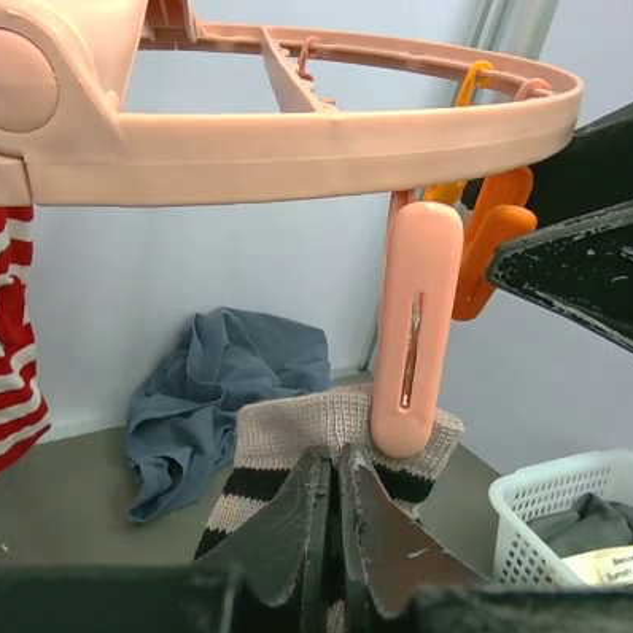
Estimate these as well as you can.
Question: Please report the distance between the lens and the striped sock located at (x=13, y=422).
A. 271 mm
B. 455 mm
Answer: B

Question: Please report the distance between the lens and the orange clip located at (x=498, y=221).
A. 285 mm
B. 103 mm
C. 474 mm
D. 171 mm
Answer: D

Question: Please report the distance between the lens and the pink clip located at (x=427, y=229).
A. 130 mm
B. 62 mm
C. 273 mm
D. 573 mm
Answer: A

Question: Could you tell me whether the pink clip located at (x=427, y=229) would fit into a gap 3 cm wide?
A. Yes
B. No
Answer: A

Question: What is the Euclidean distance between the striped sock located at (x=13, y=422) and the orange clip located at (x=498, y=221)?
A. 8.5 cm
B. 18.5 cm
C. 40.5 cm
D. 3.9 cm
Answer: C

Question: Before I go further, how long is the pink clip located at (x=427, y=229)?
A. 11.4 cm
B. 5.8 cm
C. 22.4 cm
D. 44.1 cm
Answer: B

